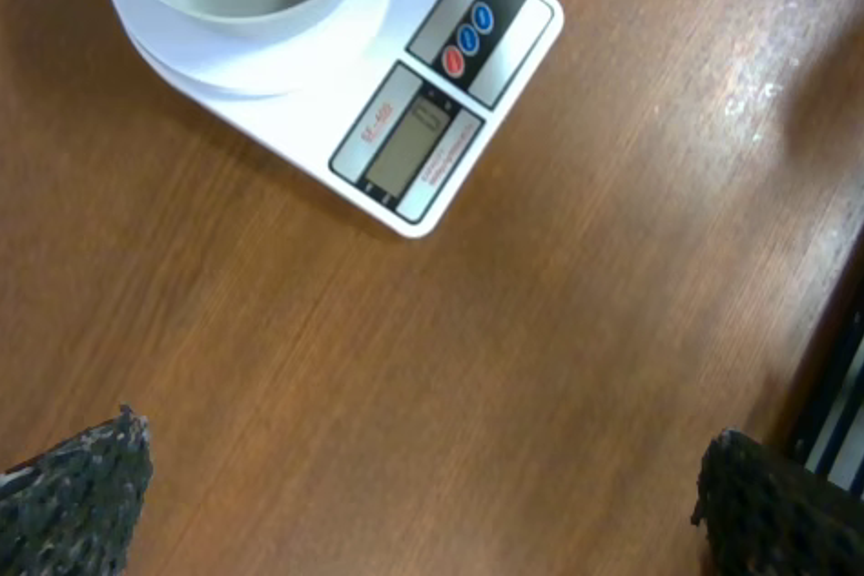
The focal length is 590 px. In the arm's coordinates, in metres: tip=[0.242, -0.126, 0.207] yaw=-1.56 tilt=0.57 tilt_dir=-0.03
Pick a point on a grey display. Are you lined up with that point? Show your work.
Grey display: at (420, 126)
Where the gripper would land: (420, 359)
Error right in the picture: about -0.002 m
Error up in the picture: about 0.121 m
Picture right, in the arm's axes = (cos(yaw), sin(yaw)) = (cos(-1.56), sin(-1.56)) = (0.011, -1.000)
Picture up, in the arm's axes = (-sin(yaw), cos(yaw)) = (1.000, 0.011)
Move = error right * picture right + error up * picture up = -0.002 * (0.011, -1.000) + 0.121 * (1.000, 0.011) = (0.121, 0.003) m
Target = tip + move = (0.242, -0.126) + (0.121, 0.003) = (0.363, -0.123) m
Length of the move = sqrt(0.121^2 + 0.003^2) = 0.121 m
Lined up (within 0.02 m)? 0.121 >= 0.02, so no
